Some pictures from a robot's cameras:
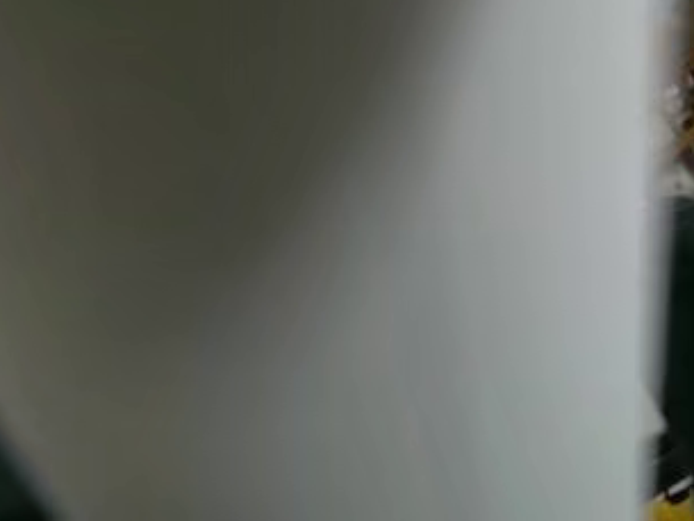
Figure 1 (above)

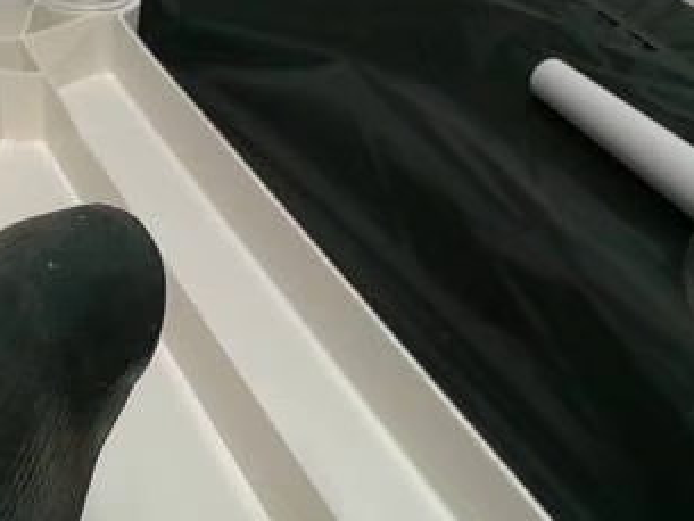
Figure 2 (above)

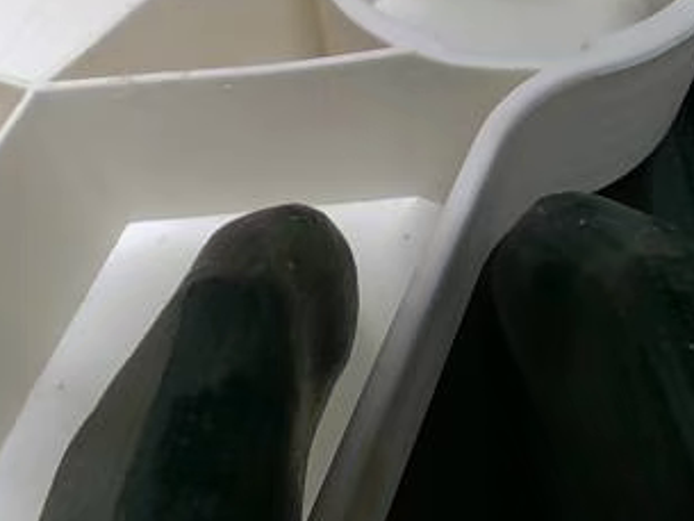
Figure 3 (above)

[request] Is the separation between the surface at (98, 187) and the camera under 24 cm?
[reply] yes
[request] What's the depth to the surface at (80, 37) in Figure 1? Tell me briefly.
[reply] I'd say 4.9 cm.
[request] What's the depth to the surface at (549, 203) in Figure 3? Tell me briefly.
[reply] Approximately 8.9 cm.
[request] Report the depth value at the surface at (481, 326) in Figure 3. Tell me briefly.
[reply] Maybe 9.7 cm.
